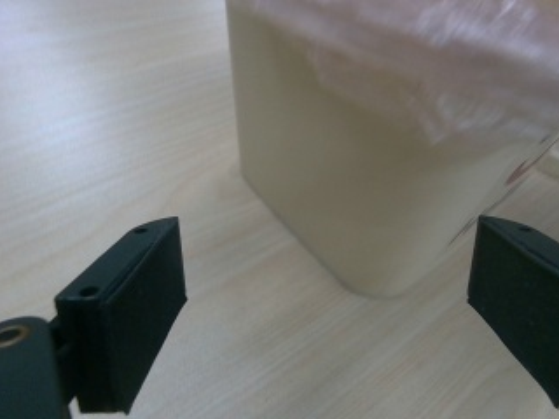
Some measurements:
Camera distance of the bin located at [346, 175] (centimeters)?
about 15.7 centimeters
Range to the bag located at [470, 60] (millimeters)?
about 92 millimeters
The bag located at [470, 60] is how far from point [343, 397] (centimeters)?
about 14.9 centimeters
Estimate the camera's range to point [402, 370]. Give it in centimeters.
about 18.2 centimeters
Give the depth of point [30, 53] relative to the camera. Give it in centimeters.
about 33.1 centimeters
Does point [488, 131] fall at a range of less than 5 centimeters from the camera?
no
